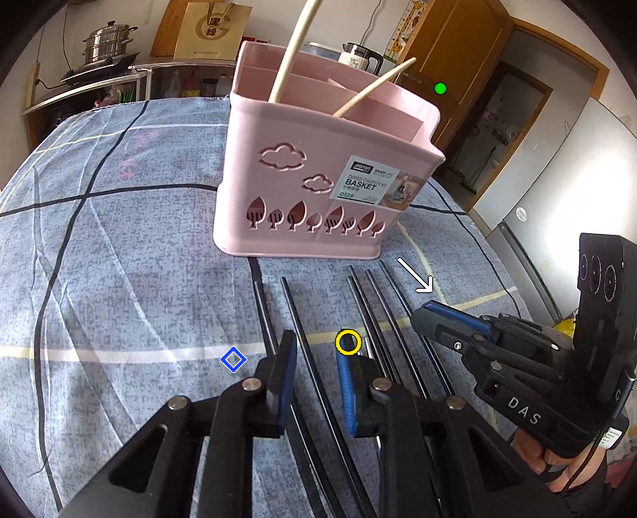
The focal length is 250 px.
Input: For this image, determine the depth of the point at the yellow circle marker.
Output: 10.5 centimetres.
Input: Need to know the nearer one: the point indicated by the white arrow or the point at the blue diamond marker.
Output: The point at the blue diamond marker.
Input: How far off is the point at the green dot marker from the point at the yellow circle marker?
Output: 163.9 centimetres.
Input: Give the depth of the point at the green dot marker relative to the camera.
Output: 101.1 centimetres.
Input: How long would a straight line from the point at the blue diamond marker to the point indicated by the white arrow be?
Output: 18.2 centimetres.
